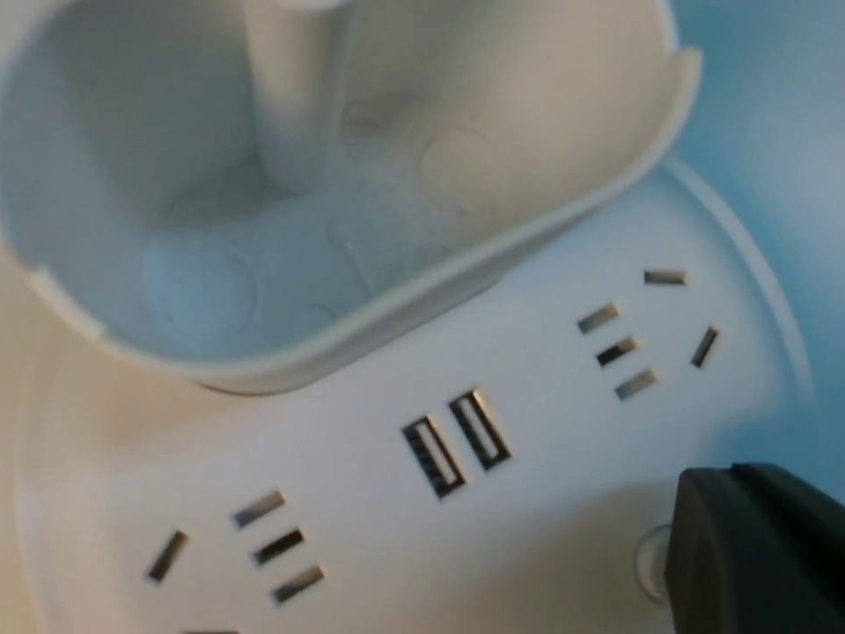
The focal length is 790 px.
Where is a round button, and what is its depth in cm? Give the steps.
Pixel: (651, 563)
Edges: (650, 599), (653, 528)
Apparent size = sqrt((653 - 650)**2 + (599 - 528)**2) = 71 px
True size ~ 1.1 cm
Depth = focal length * true size / apparent size = 790 * 1.1 / 71 = 12.2 cm
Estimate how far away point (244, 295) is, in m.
0.123
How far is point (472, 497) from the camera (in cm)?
11.9
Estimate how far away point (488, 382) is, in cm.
12.2
